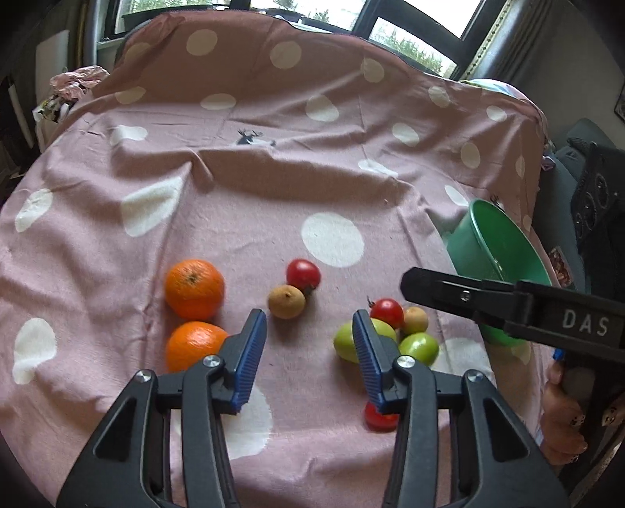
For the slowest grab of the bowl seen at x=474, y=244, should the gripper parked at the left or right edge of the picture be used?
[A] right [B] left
[B]
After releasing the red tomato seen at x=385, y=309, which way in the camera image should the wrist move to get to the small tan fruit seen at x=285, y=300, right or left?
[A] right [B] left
[B]
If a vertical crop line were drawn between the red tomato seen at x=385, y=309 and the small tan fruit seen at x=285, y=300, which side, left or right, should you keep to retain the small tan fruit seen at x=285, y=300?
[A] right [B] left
[B]
